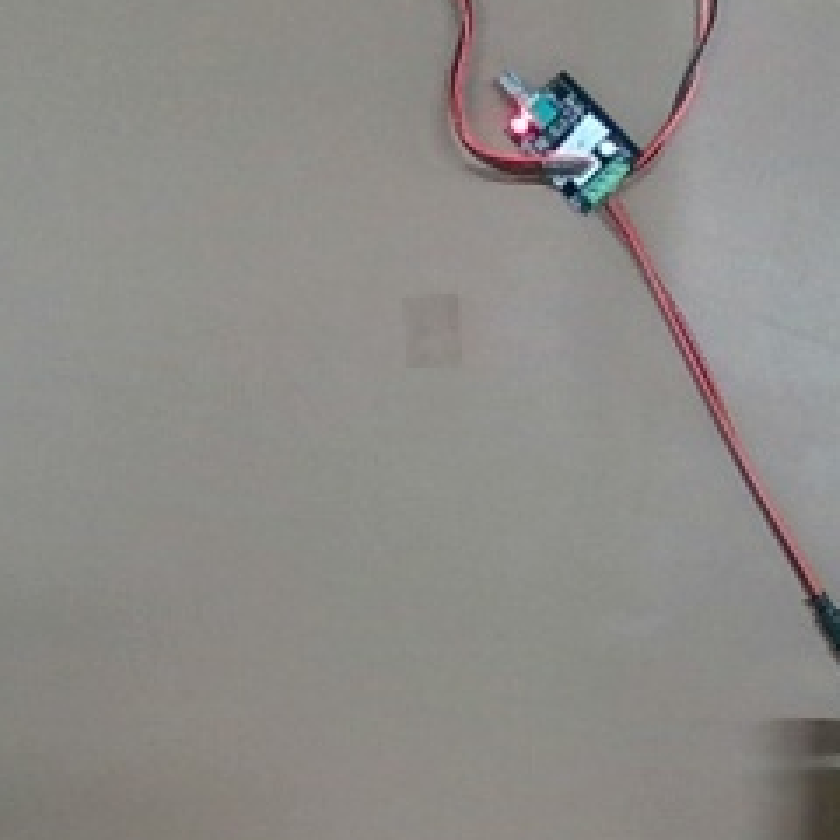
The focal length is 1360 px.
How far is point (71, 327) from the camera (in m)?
0.560
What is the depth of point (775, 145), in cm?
56.9
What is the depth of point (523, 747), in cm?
59.1
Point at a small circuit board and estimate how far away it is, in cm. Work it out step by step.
Pixel: (558, 127)
Opposite edges: (505, 75), (617, 186)
Apparent span = √((617 − 505)² + (186 − 75)²) = 158 px
True span ≈ 6.5 cm
Depth = focal length × true span ÷ apparent span = 1360 × 6.5 ÷ 158 = 55.9 cm
